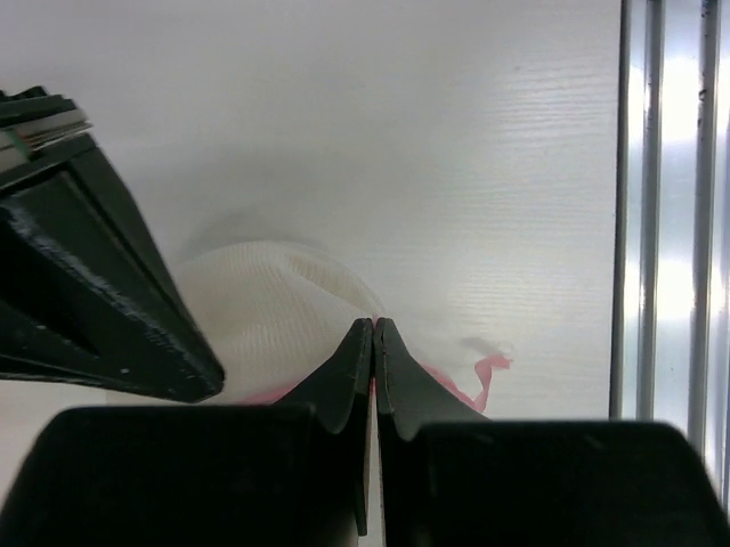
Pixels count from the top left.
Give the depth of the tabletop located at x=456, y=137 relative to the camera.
The tabletop located at x=456, y=137 sits about 27.3 cm away.
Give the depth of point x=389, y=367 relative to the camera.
Point x=389, y=367 sits about 9.9 cm away.
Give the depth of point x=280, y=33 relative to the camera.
Point x=280, y=33 sits about 28.1 cm away.
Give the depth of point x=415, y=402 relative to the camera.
Point x=415, y=402 sits about 7.9 cm away.
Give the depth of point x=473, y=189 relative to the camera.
Point x=473, y=189 sits about 27.4 cm away.
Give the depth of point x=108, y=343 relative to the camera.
Point x=108, y=343 sits about 12.5 cm away.
